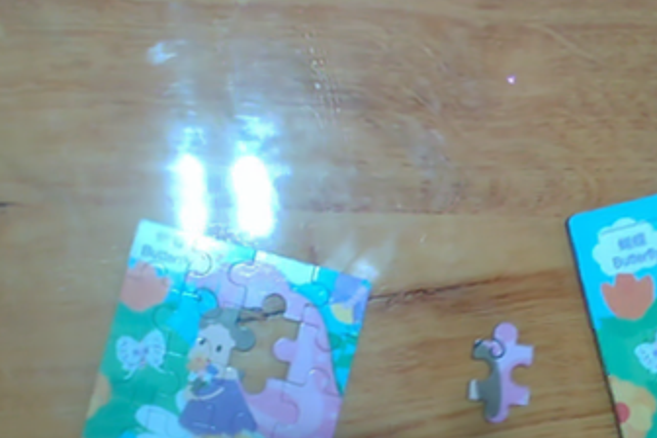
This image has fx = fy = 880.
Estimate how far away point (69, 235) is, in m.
0.439
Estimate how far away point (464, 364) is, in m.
0.456
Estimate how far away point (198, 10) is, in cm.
44.6
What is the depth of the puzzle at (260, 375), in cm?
43.8
